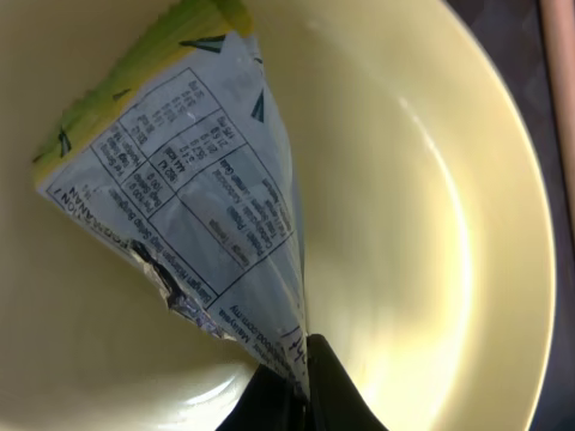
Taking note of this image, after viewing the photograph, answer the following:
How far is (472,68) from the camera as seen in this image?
0.083 meters

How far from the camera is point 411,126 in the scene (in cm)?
9.6

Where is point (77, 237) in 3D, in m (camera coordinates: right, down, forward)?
(-0.046, 0.005, 0.085)

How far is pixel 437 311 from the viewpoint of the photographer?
4.37 inches

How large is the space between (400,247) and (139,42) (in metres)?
0.080

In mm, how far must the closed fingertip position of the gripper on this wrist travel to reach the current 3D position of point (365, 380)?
29

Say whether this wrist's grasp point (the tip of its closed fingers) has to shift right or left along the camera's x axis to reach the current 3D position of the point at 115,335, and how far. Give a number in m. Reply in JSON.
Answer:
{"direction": "left", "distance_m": 0.041}

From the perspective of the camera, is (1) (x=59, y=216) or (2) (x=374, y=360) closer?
(1) (x=59, y=216)

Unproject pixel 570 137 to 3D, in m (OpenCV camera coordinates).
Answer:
(0.084, -0.023, 0.113)

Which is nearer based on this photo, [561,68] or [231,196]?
[231,196]

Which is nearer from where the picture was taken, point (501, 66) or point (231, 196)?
point (231, 196)

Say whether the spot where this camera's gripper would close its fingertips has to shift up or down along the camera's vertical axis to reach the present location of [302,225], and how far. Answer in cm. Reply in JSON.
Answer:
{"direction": "up", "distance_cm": 3.2}

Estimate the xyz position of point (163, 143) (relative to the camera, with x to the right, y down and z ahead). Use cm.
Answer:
(-2.4, -1.4, 7.5)

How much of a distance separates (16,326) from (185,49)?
0.227 feet

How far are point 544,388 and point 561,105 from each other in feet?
0.310

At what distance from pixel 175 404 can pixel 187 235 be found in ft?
0.155

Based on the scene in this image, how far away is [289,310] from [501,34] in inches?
3.67

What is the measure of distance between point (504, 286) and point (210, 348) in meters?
0.079

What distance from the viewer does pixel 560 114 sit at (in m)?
0.112

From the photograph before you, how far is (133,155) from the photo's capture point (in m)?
0.076

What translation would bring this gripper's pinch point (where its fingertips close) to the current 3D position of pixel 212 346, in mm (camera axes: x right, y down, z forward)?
(-19, -2, 1)

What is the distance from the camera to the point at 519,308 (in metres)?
0.101

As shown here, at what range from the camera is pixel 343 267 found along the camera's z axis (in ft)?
0.336

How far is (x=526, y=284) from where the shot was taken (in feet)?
0.325

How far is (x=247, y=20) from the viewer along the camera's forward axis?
0.261 ft
